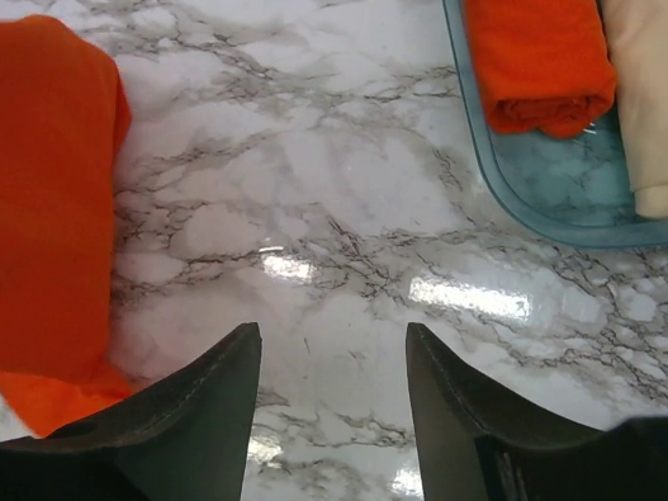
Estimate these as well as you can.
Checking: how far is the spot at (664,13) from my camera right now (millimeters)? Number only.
342
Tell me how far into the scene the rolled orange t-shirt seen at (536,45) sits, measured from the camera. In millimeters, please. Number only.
349
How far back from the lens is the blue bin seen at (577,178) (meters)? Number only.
0.389
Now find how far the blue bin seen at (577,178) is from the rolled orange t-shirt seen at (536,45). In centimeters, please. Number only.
10.9
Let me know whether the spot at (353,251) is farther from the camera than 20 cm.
yes
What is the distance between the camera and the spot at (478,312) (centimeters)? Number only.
38.5
